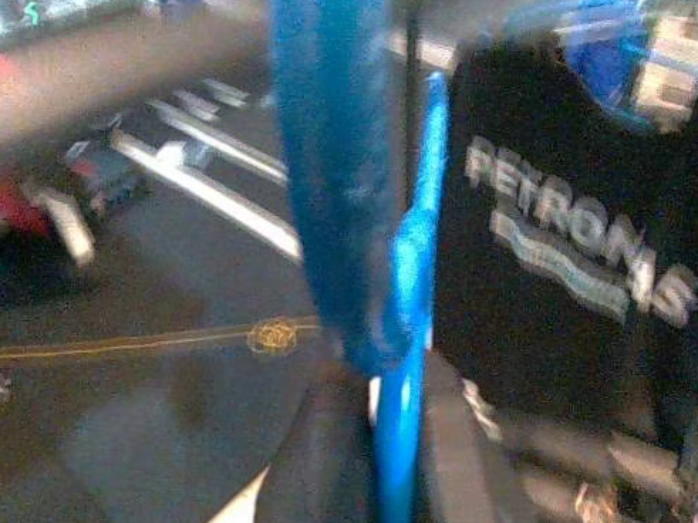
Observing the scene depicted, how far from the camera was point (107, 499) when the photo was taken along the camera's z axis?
3.061 feet

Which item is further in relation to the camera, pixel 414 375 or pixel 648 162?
pixel 648 162

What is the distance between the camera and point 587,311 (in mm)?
576

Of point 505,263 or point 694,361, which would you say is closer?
point 694,361

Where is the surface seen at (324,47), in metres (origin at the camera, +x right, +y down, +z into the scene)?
(-0.003, -0.024, 0.067)

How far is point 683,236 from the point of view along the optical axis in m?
0.470

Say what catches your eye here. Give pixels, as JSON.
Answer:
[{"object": "blue hanger", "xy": [341, 159]}]

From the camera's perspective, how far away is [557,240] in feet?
1.892

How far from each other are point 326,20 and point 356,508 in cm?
5.6

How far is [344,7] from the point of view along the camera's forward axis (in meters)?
0.065

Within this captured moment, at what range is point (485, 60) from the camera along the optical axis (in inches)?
22.32

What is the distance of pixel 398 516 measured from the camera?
0.221ft

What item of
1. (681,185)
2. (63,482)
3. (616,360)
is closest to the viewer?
(681,185)

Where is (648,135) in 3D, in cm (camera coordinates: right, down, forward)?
(23.6, -9.8, 46.5)

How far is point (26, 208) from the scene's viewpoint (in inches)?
41.91

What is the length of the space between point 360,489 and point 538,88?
529 mm

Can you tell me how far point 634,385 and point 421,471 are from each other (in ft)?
1.852

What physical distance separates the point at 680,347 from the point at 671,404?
61 millimetres
